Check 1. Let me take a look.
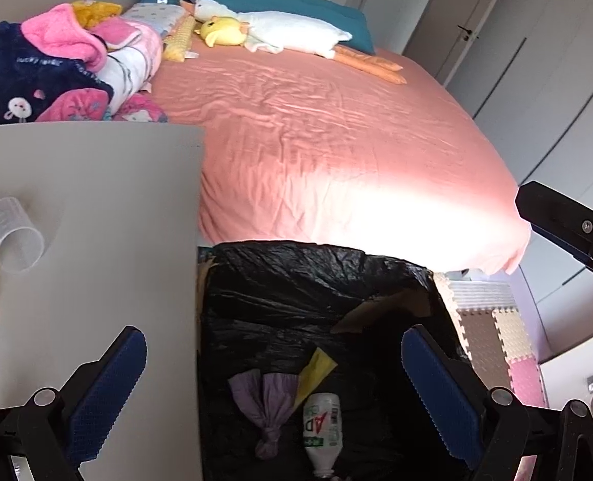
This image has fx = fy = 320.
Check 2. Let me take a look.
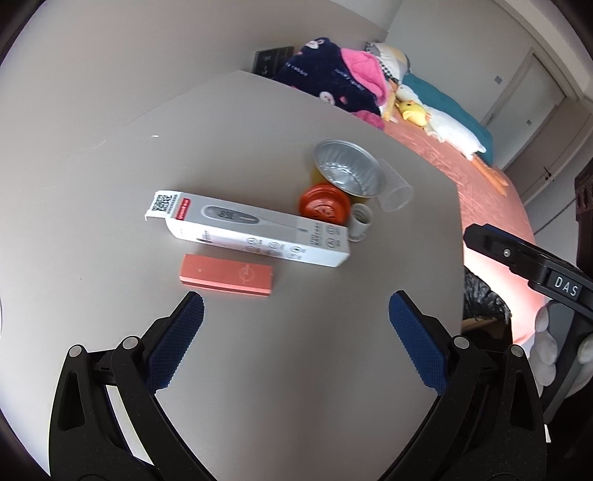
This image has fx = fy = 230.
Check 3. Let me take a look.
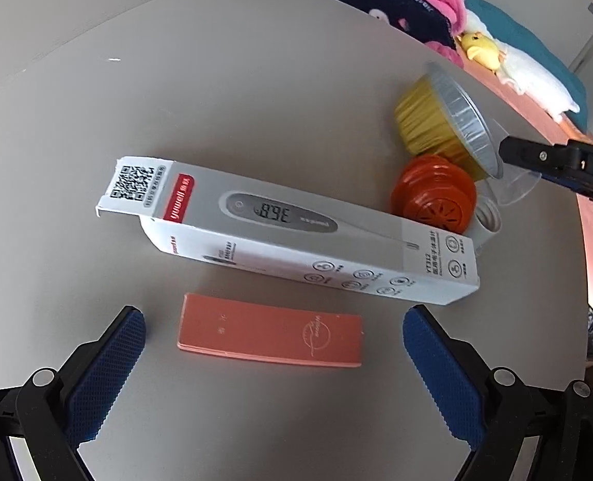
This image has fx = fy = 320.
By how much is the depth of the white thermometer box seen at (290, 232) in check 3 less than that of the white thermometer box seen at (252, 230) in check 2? 5.0 centimeters.
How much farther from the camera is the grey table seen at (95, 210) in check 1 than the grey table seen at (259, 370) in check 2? 9.2 centimeters.
